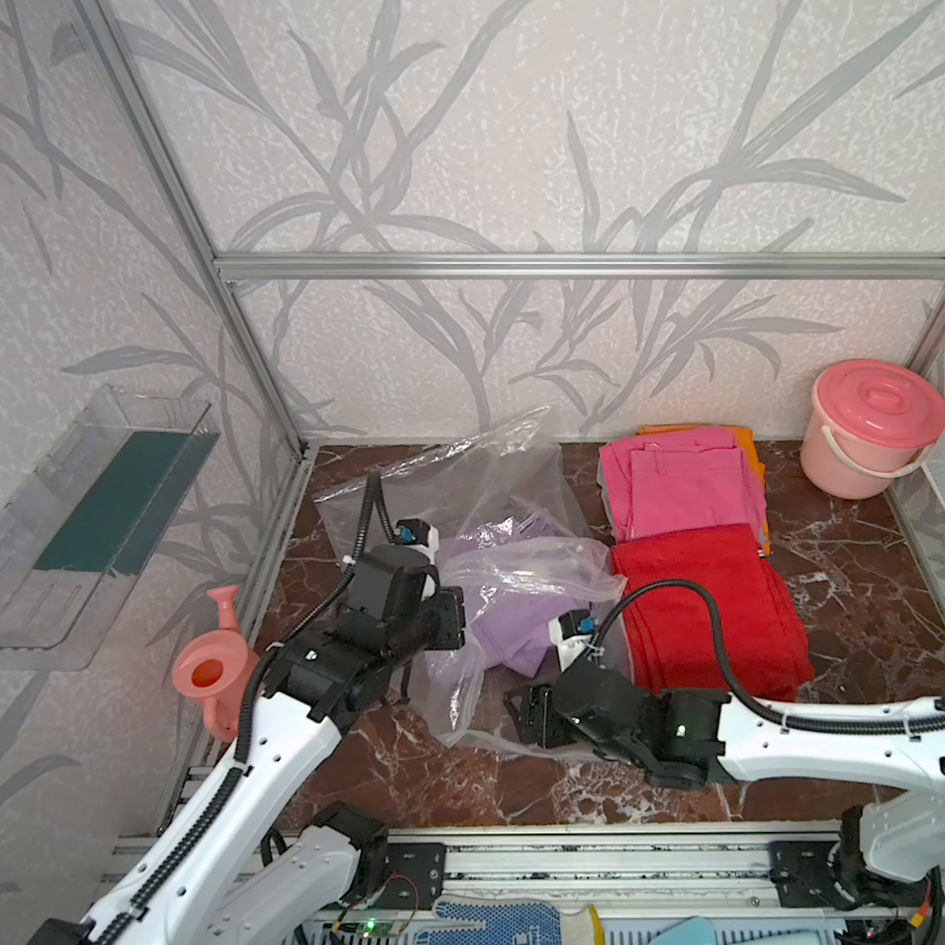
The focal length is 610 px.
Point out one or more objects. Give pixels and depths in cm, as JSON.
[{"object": "orange folded trousers", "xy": [751, 454], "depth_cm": 114.6}, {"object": "pink lidded bucket", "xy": [852, 452], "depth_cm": 102.6}]
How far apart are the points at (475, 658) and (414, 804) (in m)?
0.236
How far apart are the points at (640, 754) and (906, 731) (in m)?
0.225
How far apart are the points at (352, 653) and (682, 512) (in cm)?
63.1
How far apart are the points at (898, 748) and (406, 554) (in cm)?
44.6
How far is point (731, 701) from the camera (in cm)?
55.3
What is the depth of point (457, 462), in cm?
115.3
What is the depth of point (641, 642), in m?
0.861
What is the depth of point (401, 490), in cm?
115.9
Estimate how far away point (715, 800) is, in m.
0.810
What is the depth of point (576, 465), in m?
1.200
